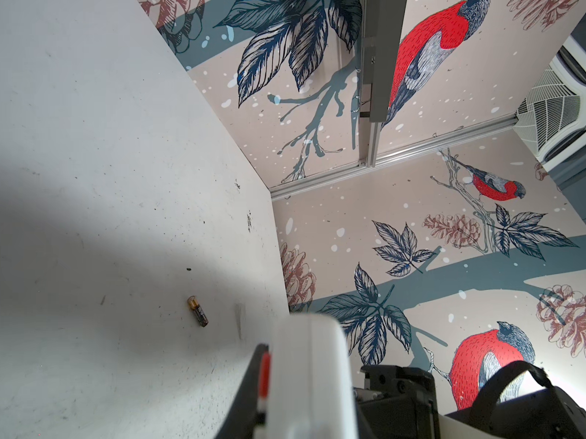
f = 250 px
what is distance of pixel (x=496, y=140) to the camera About 89.7 centimeters from the camera.
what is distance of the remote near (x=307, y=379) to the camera About 6.1 centimeters from the camera.
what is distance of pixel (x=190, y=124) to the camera About 44.8 centimeters from the camera.
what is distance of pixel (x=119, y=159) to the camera About 26.4 centimeters from the camera.
